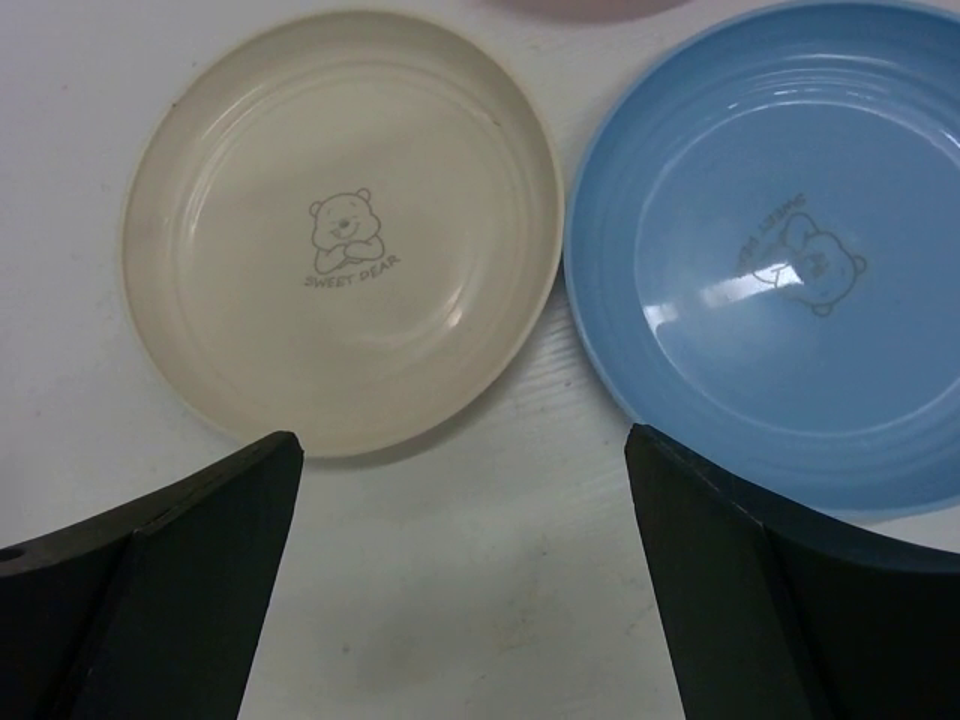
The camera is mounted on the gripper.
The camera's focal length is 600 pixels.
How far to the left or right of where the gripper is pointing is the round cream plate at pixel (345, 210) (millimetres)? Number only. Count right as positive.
-58
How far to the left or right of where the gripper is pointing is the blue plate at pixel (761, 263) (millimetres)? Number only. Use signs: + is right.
120
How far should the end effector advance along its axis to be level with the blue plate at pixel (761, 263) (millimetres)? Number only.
105
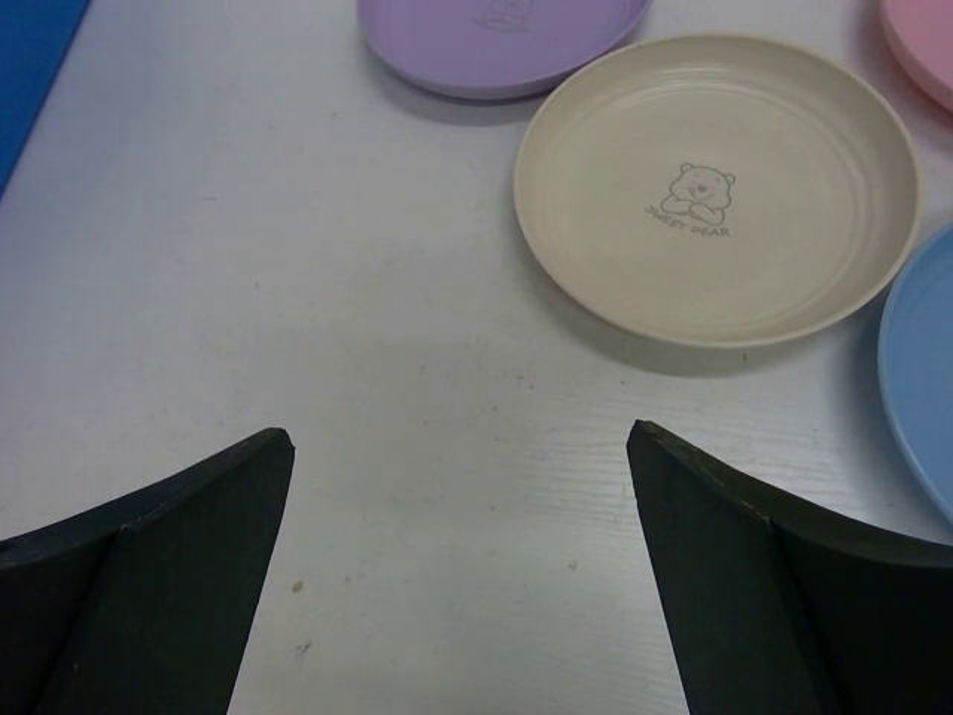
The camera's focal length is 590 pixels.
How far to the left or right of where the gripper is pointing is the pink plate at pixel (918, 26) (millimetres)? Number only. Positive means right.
257
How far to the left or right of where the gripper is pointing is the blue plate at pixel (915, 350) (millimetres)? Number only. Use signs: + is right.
206
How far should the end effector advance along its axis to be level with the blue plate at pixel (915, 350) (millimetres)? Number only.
94
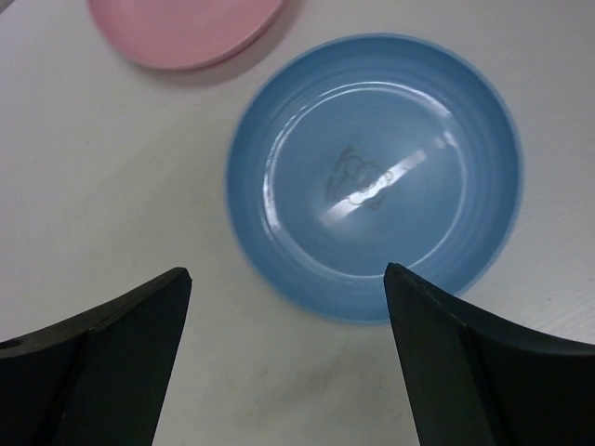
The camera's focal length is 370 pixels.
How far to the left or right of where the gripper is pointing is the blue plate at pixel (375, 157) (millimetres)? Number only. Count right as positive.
61
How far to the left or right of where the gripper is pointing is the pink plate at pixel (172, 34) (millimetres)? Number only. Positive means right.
-104
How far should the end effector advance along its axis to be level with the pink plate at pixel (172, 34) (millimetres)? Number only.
251
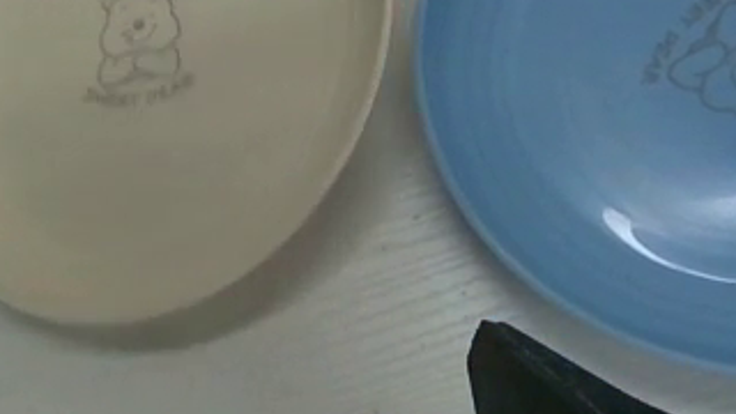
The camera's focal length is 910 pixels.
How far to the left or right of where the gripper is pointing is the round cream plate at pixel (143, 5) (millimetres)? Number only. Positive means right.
-33
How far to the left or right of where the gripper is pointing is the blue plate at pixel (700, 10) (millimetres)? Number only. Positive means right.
147
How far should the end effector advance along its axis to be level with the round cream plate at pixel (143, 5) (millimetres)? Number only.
203
